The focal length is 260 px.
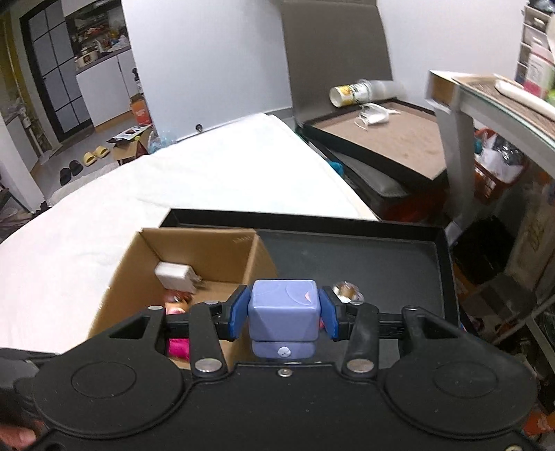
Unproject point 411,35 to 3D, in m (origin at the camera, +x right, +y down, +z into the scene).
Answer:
(0.410, -0.627, 0.591)

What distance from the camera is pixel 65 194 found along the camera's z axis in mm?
1346

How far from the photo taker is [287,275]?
0.322 metres

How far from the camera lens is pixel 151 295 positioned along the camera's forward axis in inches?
11.04

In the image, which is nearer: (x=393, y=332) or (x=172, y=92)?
(x=393, y=332)

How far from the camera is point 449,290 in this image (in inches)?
10.27

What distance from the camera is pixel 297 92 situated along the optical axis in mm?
684

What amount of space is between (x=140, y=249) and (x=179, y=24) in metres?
1.400

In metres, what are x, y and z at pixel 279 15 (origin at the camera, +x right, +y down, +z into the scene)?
(-0.036, -1.266, 1.153)

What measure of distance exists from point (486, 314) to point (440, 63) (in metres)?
0.836

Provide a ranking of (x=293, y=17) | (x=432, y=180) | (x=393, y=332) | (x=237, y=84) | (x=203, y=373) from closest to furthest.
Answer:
(x=203, y=373), (x=393, y=332), (x=432, y=180), (x=293, y=17), (x=237, y=84)

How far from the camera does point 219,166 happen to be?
1.688 feet

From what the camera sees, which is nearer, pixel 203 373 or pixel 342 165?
pixel 203 373

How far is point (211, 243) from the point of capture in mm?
264

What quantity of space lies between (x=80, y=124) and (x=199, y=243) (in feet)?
11.240

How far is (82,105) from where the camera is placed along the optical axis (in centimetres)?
211.8

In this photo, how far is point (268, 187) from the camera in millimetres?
450

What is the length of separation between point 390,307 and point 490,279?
1.523 feet

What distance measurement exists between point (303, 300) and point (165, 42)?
1538 millimetres

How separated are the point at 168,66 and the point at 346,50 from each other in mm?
1034

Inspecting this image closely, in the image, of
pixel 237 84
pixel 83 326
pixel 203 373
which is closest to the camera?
pixel 203 373

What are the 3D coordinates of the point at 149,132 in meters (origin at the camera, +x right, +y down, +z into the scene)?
(-0.860, -0.606, 1.401)

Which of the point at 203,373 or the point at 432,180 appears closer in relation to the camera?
the point at 203,373
